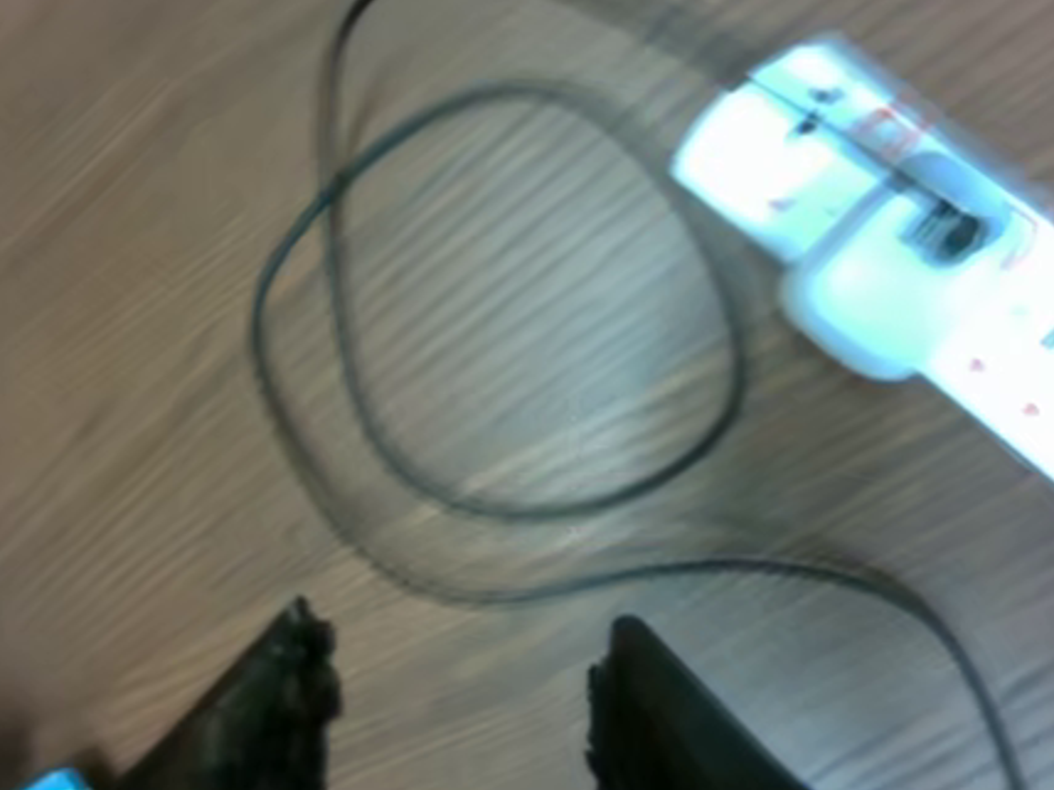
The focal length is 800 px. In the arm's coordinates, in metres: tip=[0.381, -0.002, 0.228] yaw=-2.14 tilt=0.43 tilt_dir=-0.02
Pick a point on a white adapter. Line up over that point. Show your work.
White adapter: pixel (956, 286)
Spot straight below the gripper: (622, 410)
Gap right in the picture ≈ 0.107 m
Gap up in the picture ≈ 0.050 m
Picture right, in the arm's axes = (cos(yaw), sin(yaw)) = (cos(-2.14), sin(-2.14)) = (-0.539, -0.842)
Picture up, in the arm's axes = (-sin(yaw), cos(yaw)) = (0.842, -0.539)
Move = gap right × picture right + gap up × picture up = 0.107 × (-0.539, -0.842) + 0.050 × (0.842, -0.539) = (-0.016, -0.117) m
Target = tip + move = (0.381, -0.002) + (-0.016, -0.117) = (0.365, -0.119) m
Distance to move = √((-0.016)² + (-0.117)²) = 0.118 m
Lined up already (within 0.02 m)? 0.118 ≥ 0.02, so no
